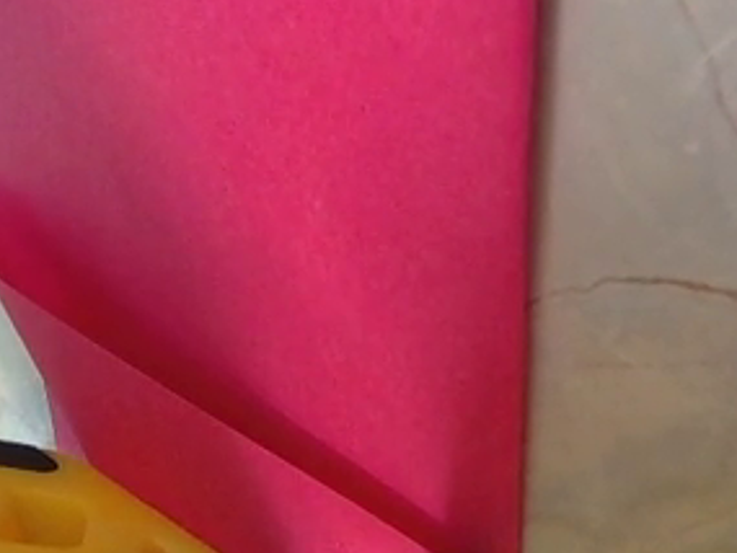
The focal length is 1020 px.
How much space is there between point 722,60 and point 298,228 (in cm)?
4.3

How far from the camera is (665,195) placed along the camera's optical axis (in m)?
0.061

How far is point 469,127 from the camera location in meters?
0.069

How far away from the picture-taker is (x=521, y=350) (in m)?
0.076

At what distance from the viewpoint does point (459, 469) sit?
8.7cm

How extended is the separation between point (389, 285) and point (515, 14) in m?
0.028

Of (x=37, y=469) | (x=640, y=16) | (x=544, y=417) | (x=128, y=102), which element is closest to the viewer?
(x=640, y=16)

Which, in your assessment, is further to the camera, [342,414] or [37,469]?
[37,469]

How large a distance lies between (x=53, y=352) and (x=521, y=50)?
97 millimetres

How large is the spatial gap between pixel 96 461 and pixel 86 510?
0.049 feet

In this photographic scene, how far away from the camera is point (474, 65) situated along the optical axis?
2.61 inches

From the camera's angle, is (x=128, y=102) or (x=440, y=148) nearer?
(x=440, y=148)

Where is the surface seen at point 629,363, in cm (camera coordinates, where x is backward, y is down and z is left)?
(-6.9, 0.6, -1.8)

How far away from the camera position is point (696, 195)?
0.059 meters

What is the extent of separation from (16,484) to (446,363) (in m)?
0.070

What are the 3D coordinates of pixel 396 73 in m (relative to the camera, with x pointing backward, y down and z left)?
(-0.072, -0.014, -0.002)

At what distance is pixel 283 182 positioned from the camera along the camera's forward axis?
88mm

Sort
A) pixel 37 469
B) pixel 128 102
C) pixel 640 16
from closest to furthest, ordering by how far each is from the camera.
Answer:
pixel 640 16
pixel 128 102
pixel 37 469

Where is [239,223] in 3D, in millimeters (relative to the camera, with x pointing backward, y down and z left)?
(-96, -5, 12)

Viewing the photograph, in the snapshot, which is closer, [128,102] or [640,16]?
[640,16]

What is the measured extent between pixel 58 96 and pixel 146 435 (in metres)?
0.043

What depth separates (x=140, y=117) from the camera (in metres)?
0.102

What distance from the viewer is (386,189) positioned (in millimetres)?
78
